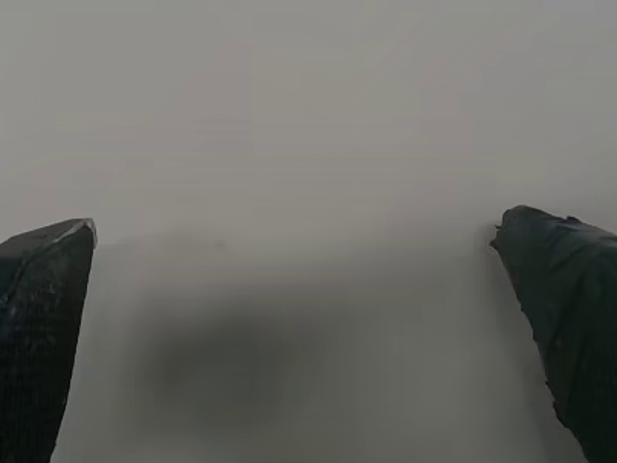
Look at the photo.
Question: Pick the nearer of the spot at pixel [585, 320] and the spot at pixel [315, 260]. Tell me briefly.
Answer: That's the spot at pixel [585, 320].

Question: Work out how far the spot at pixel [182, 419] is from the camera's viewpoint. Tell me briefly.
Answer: The depth is 9.7 cm.

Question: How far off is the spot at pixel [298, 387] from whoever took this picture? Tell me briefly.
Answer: Depth: 10.0 cm.

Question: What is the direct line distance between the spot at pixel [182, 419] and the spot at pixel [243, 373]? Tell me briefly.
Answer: Straight line: 1.2 cm.

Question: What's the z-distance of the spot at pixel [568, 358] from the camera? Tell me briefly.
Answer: 8.4 cm or so.

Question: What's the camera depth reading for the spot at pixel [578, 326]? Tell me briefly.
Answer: 8.2 cm from the camera.

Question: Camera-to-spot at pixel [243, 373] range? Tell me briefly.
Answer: Close to 10.1 cm.

